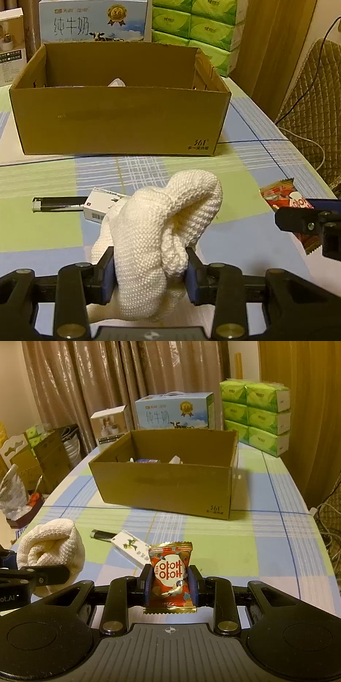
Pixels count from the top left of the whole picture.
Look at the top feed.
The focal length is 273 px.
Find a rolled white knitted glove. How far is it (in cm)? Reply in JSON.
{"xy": [159, 240], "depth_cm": 12.3}
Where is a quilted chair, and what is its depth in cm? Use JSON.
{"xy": [337, 112], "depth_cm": 75.4}
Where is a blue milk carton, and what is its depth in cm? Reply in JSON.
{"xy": [93, 19], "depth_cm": 56.4}
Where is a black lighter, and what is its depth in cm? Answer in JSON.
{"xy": [56, 205], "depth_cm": 35.8}
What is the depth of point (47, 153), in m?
0.43
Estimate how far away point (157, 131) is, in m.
0.42
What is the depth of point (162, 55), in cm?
52.2
